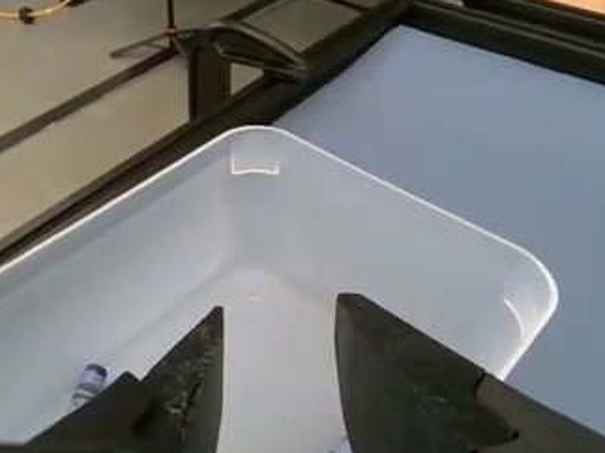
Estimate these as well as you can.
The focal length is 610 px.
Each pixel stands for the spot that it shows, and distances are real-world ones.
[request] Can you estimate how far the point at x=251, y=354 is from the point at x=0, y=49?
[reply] Approx. 233.7 cm
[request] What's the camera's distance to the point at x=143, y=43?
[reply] Approx. 223.5 cm
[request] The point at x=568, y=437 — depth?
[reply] Approx. 6.4 cm
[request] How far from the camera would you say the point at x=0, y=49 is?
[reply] Approx. 215.1 cm
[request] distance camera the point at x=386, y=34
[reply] Approx. 45.4 cm
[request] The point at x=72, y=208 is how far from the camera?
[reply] Approx. 25.9 cm
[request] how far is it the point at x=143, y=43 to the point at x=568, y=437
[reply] Approx. 237.2 cm
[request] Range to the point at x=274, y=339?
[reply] Approx. 24.2 cm
